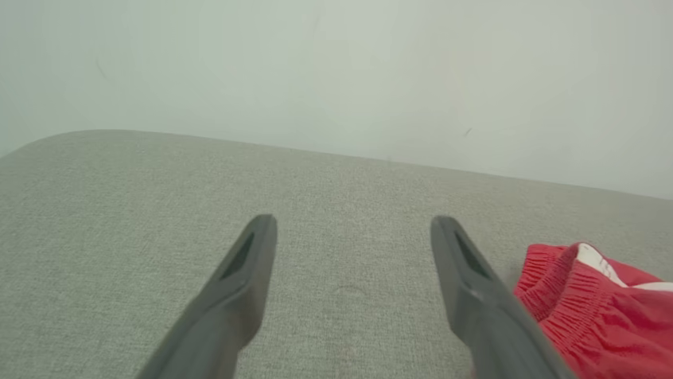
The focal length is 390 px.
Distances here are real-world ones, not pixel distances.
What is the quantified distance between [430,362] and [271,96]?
50.4 centimetres

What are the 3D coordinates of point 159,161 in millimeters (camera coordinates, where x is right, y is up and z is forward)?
(-180, 29, 394)

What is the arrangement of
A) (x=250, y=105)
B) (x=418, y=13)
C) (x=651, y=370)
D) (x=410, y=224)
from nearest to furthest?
(x=651, y=370) < (x=410, y=224) < (x=418, y=13) < (x=250, y=105)

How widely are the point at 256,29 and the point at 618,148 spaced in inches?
25.29

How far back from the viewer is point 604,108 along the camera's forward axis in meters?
0.635

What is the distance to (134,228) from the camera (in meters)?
0.291

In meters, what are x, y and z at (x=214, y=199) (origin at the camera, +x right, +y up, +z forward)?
(-0.106, -0.008, 0.336)

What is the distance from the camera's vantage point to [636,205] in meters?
0.440

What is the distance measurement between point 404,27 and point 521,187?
295 millimetres

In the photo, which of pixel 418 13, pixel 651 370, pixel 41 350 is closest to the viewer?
pixel 651 370

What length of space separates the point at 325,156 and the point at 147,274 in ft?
0.830

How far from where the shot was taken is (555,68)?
60.6cm

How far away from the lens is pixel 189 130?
2.126 ft

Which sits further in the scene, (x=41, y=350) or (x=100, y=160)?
(x=100, y=160)

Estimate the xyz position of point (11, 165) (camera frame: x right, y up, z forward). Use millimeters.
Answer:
(-323, 25, 376)

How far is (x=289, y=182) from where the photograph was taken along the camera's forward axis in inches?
14.89

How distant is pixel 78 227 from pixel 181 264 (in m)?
0.095

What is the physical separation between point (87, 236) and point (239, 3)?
0.417 m

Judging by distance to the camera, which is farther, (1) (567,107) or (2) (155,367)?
(1) (567,107)

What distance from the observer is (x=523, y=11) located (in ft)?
1.867

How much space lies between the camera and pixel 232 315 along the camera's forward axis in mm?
76

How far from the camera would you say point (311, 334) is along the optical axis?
8.78 inches

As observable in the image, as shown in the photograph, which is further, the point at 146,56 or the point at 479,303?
the point at 146,56
